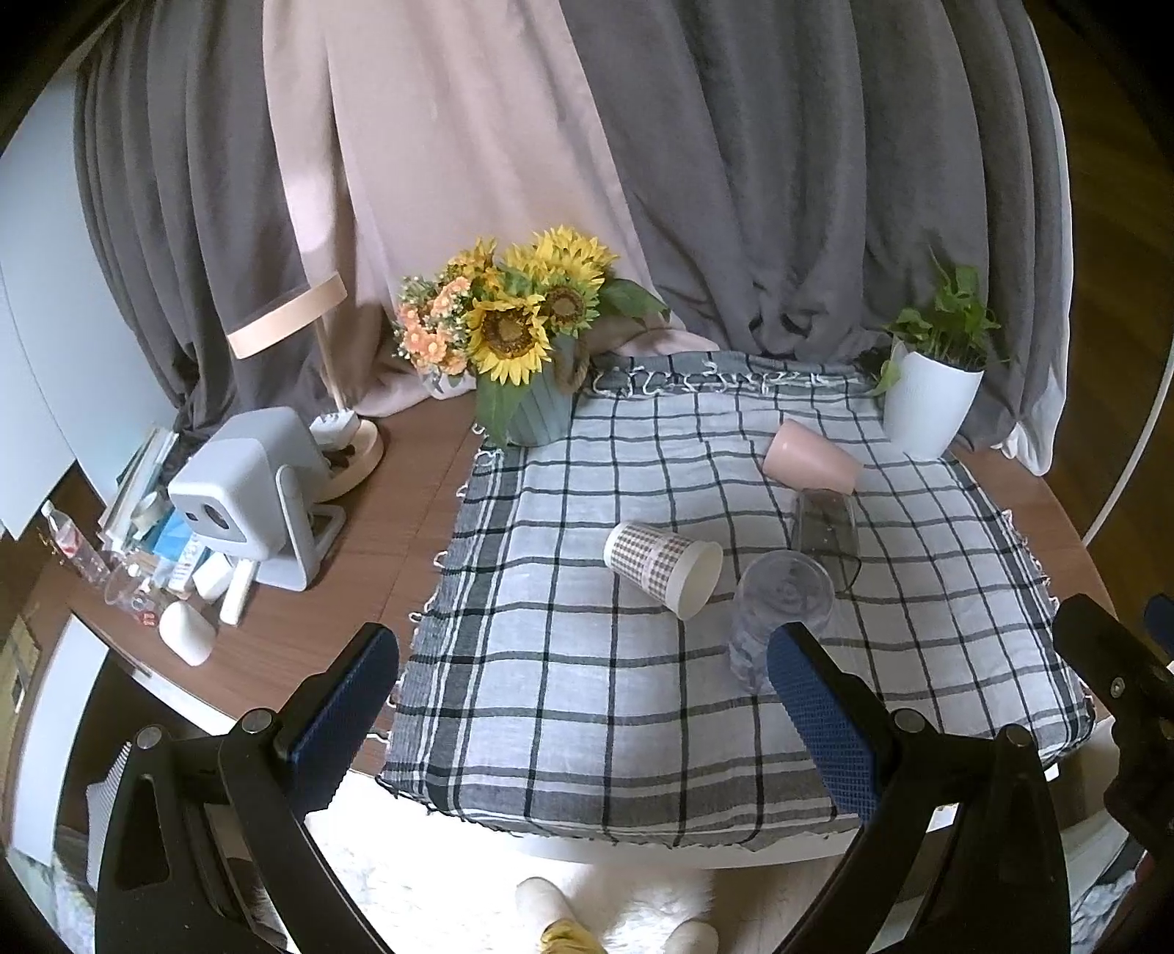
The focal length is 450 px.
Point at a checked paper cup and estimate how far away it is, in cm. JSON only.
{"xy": [660, 569], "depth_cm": 37.4}
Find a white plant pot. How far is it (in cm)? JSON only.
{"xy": [927, 403], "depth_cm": 45.0}
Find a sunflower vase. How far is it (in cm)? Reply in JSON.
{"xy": [535, 410], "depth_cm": 56.9}
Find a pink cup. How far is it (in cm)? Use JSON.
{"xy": [807, 459], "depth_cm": 45.2}
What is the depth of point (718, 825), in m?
0.259
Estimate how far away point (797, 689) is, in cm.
9.2
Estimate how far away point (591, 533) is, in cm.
48.7
